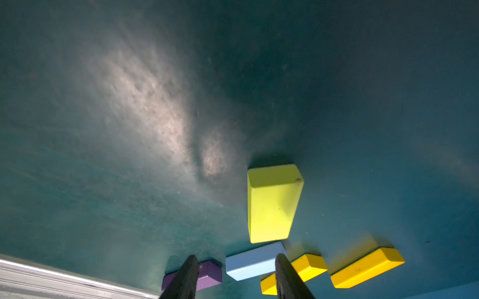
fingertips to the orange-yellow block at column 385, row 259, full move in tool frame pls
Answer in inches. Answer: Move the gripper 6.6 in right, 3.7 in down and 2.3 in forward.
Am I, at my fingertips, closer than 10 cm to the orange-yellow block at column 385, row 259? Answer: no
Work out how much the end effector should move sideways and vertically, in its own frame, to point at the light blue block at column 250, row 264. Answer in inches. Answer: In the tool frame, pointing the fingers straight at the light blue block at column 250, row 264 calls for a shift of 0.5 in right and 2.7 in down.
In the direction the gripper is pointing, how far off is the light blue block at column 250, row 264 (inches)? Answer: Something like 1.5 in.
